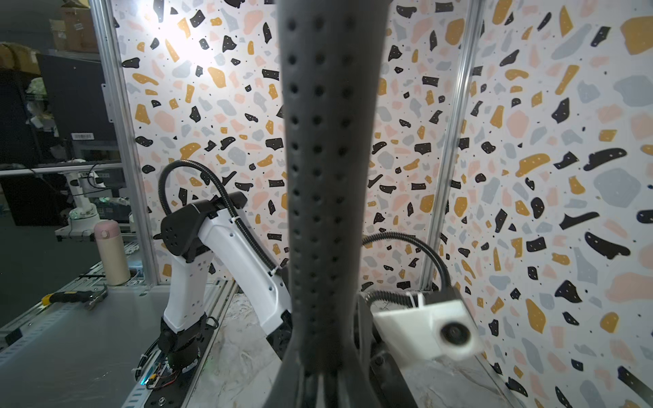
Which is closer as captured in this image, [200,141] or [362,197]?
[362,197]

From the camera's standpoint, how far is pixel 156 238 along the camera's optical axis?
31.21 inches

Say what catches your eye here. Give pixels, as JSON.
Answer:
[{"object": "dimpled handle", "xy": [329, 158]}]

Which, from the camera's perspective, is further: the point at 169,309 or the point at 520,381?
the point at 520,381

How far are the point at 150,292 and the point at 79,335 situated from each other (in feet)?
0.609

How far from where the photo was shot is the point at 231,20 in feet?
2.155

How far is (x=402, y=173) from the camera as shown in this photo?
31.45 inches

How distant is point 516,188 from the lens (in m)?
0.551

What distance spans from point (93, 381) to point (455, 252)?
3.307ft

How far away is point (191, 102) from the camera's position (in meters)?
0.699

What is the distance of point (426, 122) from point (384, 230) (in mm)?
375

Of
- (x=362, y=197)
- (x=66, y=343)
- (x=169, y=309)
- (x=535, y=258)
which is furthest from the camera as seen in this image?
(x=66, y=343)

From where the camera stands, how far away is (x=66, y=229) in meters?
1.084

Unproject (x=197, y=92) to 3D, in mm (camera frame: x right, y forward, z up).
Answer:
(-376, 693, 310)

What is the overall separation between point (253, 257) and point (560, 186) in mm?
599

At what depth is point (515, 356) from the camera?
1.787 ft

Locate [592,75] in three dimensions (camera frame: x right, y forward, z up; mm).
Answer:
(487, 411, 214)

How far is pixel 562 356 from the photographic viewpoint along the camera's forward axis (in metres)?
0.450
